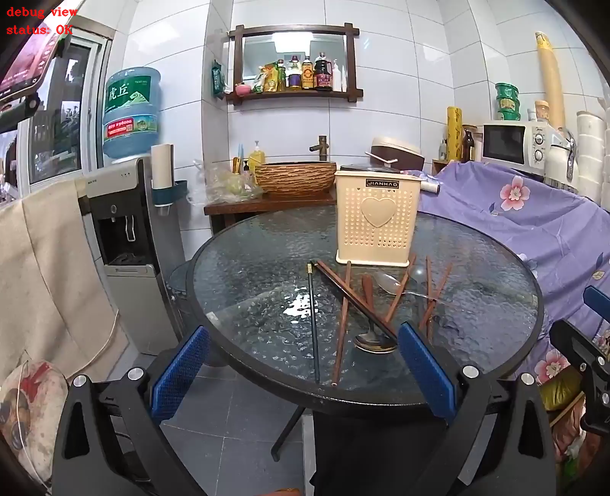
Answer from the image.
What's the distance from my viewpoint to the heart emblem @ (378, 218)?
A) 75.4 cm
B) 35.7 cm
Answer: B) 35.7 cm
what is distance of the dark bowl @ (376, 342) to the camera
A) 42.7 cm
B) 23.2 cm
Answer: B) 23.2 cm
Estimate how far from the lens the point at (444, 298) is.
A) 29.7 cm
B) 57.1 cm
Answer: A) 29.7 cm
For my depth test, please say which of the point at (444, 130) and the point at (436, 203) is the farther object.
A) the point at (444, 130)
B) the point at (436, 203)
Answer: A) the point at (444, 130)
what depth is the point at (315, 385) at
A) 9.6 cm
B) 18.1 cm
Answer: B) 18.1 cm
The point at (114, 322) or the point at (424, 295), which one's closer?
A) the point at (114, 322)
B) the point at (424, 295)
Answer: B) the point at (424, 295)
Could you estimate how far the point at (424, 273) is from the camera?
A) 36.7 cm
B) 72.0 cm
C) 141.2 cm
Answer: A) 36.7 cm
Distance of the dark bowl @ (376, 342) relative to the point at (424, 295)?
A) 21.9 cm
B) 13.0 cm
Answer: B) 13.0 cm
